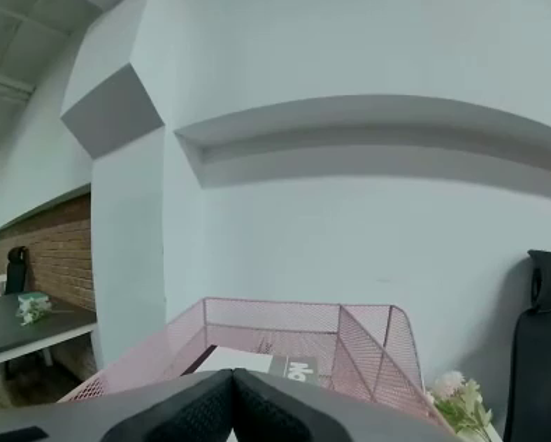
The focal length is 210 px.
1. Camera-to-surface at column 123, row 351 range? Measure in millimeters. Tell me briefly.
I'd say 533 mm.
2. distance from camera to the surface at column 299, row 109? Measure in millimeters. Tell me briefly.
Somewhere near 555 mm.
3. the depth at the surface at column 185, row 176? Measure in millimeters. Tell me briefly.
Estimated at 646 mm.
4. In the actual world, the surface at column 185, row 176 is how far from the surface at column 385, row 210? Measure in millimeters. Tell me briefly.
608 mm
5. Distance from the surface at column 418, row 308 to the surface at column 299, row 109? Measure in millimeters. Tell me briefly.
My estimate is 635 mm.
